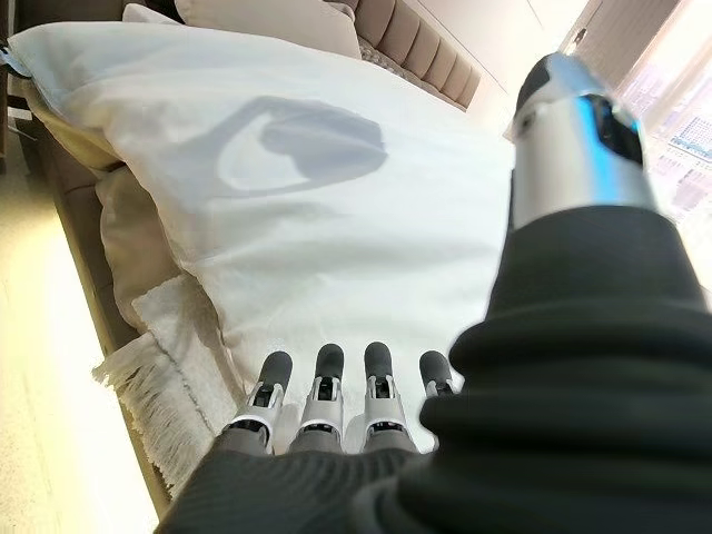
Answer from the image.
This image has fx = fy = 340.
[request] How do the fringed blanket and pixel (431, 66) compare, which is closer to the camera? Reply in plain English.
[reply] The fringed blanket is closer.
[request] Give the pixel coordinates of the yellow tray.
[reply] I'd need a view that shows the yellow tray, and this one doesn't.
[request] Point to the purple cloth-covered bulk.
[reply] I'd need a view that shows the purple cloth-covered bulk, and this one doesn't.
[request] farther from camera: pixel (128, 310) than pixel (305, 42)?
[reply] No
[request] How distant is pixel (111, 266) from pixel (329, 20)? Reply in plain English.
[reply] Close to 1.104m.
